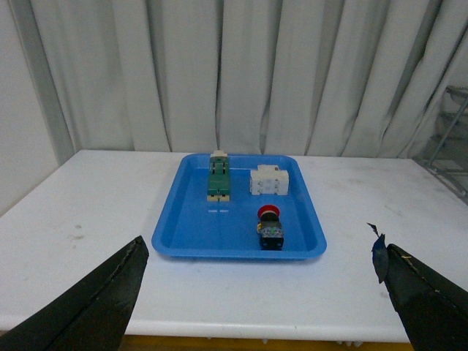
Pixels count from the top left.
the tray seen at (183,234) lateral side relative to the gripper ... left
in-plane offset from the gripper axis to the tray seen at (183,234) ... left 93 mm, down 258 mm
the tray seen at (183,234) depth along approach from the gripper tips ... 305 mm
